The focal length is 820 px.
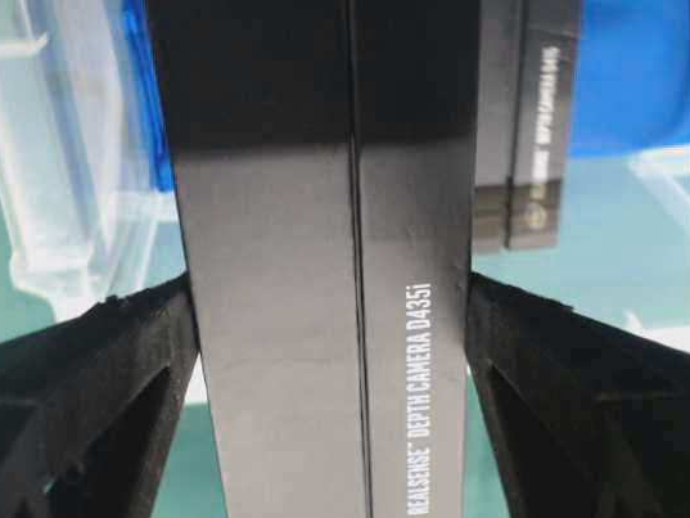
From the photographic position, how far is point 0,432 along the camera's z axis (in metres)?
0.089

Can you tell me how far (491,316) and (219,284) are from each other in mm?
48

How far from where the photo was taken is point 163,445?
0.459ft

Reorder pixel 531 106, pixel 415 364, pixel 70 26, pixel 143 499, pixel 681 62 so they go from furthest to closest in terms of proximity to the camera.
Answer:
pixel 681 62 → pixel 531 106 → pixel 70 26 → pixel 415 364 → pixel 143 499

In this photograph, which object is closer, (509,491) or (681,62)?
(509,491)

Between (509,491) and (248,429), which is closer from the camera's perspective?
(509,491)

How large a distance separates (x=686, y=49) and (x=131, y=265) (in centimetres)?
27.9

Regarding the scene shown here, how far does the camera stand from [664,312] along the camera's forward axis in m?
0.328

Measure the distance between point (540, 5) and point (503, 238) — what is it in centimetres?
9.1

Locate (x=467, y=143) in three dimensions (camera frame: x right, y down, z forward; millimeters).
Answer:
(21, -20, 139)

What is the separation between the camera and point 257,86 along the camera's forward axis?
0.430ft

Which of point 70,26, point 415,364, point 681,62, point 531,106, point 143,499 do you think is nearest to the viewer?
point 143,499

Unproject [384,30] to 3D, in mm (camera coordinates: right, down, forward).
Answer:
(6, -36, 129)

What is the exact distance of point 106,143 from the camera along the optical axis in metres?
0.290

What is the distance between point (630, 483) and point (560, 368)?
22 millimetres

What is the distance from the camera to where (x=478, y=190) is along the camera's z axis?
0.316m

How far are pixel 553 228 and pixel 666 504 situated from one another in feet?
0.817

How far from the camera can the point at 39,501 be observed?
0.091m

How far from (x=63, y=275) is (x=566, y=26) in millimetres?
192

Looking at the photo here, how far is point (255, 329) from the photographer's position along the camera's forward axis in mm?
152

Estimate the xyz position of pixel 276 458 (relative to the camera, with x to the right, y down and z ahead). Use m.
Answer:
(-0.014, 0.040, 0.165)

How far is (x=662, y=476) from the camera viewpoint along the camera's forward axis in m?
0.089
